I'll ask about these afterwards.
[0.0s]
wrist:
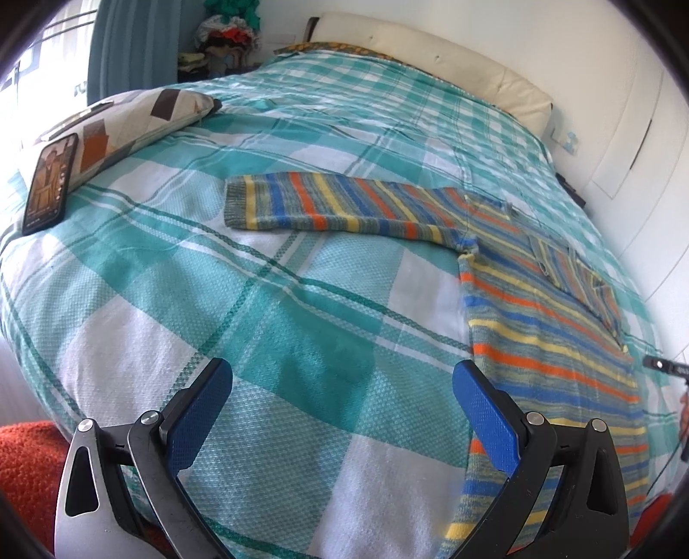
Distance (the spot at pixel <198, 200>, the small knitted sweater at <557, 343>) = 37.0cm
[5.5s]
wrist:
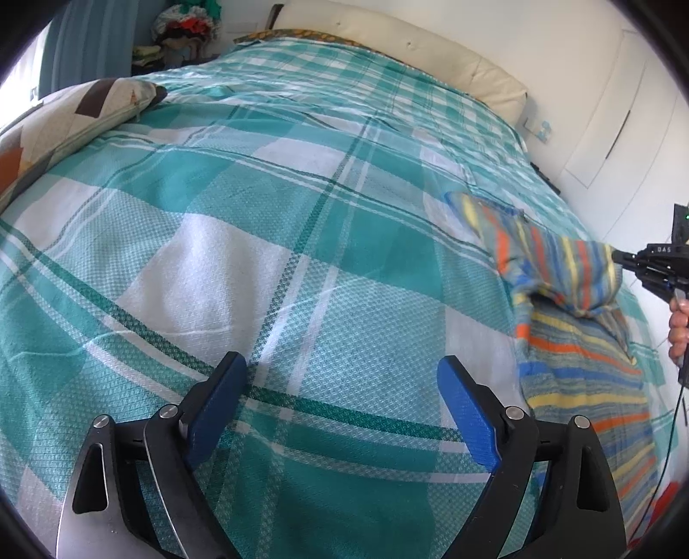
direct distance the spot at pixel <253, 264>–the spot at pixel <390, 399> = 8.9cm
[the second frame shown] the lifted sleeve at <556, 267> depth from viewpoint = 25.7cm
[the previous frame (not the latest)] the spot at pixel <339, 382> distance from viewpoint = 13.5cm
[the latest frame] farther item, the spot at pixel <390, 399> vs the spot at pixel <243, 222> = the spot at pixel <243, 222>
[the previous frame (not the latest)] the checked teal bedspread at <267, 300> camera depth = 15.7cm
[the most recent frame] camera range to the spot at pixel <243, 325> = 10.5cm
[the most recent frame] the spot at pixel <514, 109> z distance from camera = 108.0cm
